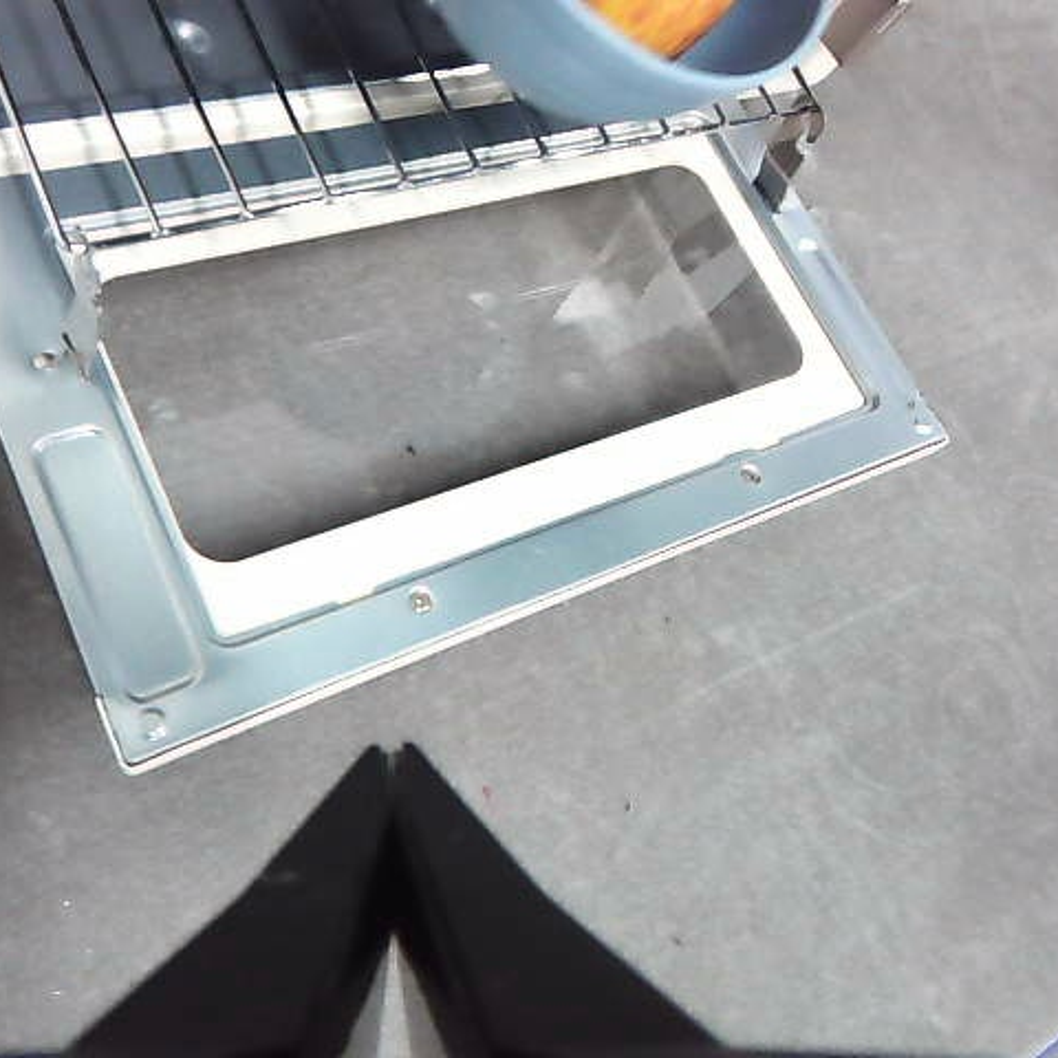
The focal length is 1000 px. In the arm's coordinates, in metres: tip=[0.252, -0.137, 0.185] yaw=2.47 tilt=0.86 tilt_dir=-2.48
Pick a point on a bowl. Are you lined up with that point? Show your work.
Bowl: pixel (600, 56)
Spot straight below the gripper: (236, 919)
Offset right in the image ≈ 0.053 m
Offset up in the image ≈ 0.169 m
Image right, in the arm's axes = (cos(yaw), sin(yaw)) = (cos(2.47), sin(2.47)) = (-0.783, 0.622)
Image up, in the arm's axes = (-sin(yaw), cos(yaw)) = (-0.622, -0.783)
Move = offset right * image right + offset up * image up = 0.053 * (-0.783, 0.622) + 0.169 * (-0.622, -0.783) = (-0.147, -0.099) m
Target = tip + move = (0.252, -0.137) + (-0.147, -0.099) = (0.105, -0.236) m
Length of the move = sqrt((-0.147)^2 + (-0.099)^2) = 0.177 m
Lined up (within 0.02 m)? 0.177 >= 0.02, so no
